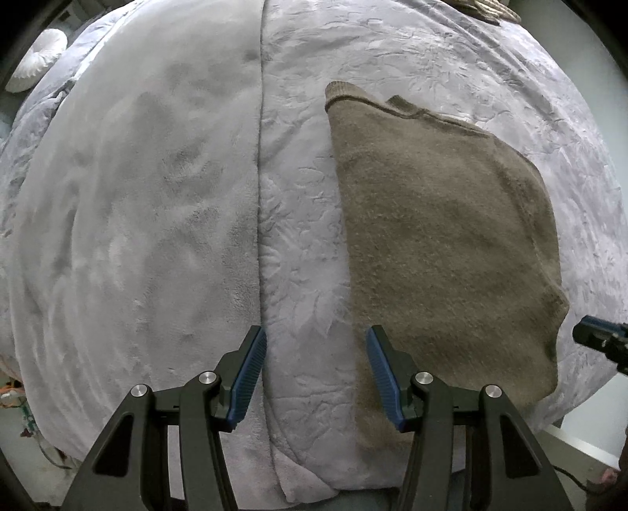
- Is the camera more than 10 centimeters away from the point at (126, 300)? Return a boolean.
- True
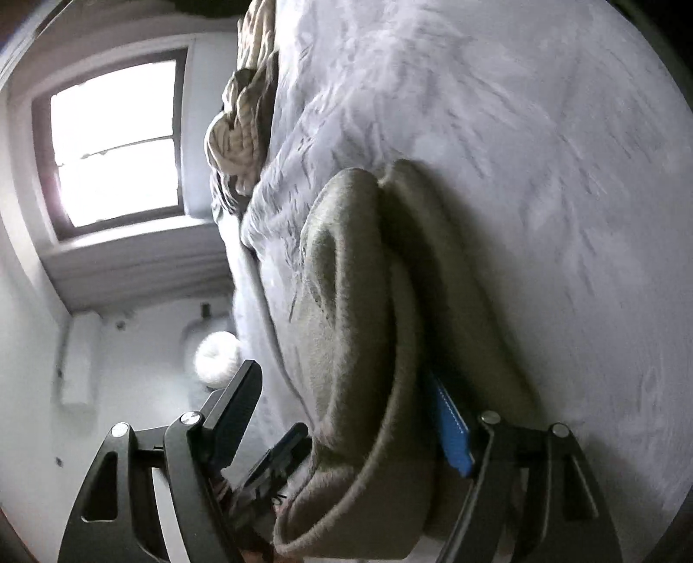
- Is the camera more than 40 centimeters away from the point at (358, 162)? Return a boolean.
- False
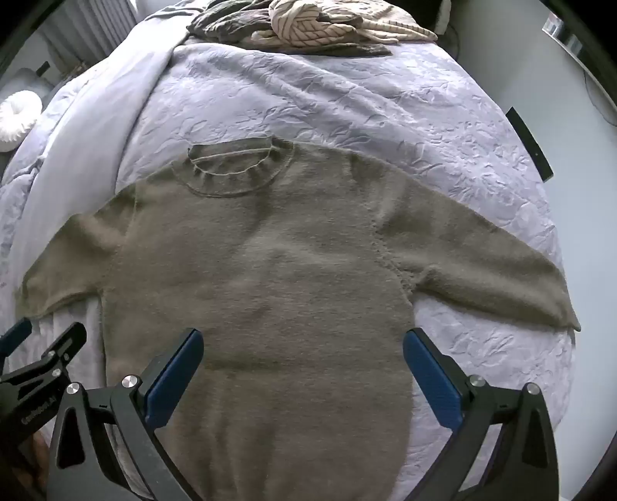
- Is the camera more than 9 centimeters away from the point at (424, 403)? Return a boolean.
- True
